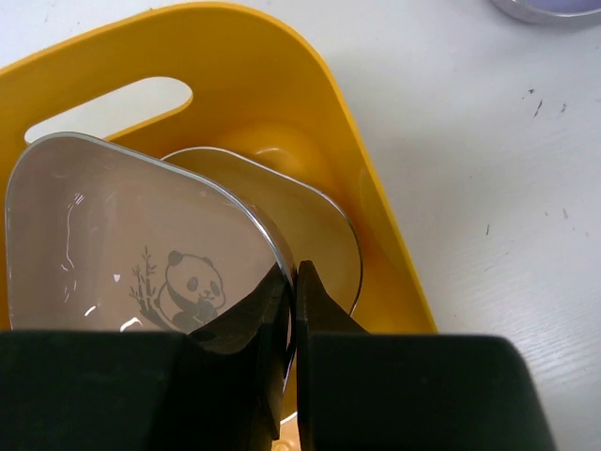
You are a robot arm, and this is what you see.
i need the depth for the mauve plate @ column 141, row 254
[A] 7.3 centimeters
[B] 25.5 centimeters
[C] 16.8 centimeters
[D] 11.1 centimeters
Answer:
C
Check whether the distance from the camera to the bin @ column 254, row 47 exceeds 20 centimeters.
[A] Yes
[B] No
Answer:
B
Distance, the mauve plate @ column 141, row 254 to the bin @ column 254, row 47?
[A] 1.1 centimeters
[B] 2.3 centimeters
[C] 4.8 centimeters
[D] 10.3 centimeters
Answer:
D
